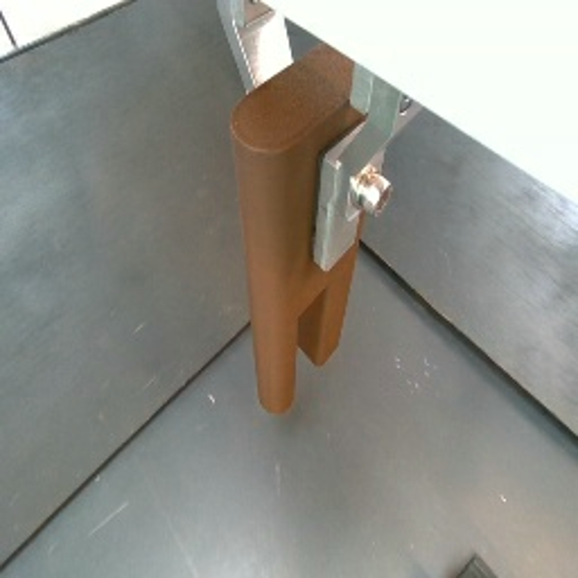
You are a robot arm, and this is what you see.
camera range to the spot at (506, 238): 28.9 centimetres.
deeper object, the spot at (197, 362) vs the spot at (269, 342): The spot at (197, 362).
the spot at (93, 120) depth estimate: 25.1 centimetres.
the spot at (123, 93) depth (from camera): 25.9 centimetres.
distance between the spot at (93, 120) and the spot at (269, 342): 18.5 centimetres.
